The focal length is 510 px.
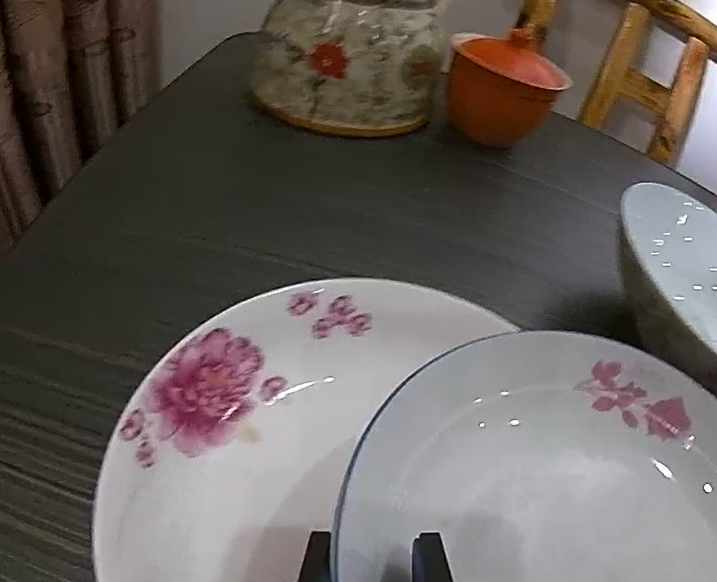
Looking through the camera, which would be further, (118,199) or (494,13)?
(494,13)

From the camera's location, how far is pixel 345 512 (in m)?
0.104

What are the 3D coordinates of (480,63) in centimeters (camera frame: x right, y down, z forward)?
(7.7, -15.4, 30.8)

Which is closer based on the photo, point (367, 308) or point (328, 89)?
point (367, 308)

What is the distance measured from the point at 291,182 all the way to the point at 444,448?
7.69 inches

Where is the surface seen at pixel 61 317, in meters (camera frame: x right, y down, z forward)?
(-0.133, 0.005, 0.202)

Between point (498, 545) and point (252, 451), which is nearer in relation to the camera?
point (498, 545)

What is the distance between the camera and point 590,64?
0.584 meters

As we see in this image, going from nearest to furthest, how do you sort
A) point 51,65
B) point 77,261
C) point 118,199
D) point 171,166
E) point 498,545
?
point 498,545, point 77,261, point 118,199, point 171,166, point 51,65

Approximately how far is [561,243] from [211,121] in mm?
241

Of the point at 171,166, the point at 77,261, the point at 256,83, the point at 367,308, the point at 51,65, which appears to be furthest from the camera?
the point at 51,65

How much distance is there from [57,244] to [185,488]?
16.5 centimetres

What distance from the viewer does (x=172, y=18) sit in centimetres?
68.4

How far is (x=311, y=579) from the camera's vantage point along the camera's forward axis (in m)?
0.087

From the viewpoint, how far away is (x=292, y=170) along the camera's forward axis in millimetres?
299

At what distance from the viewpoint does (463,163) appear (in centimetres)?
34.3

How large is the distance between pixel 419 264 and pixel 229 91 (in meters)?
0.214

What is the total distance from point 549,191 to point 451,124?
9.2 centimetres

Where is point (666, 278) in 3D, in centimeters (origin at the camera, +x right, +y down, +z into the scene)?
(19.2, -1.8, 28.1)

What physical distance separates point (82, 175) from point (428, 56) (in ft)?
0.738

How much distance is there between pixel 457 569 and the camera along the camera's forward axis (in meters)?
0.122

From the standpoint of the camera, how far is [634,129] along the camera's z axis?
1.923ft

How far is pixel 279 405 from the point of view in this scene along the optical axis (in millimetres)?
167
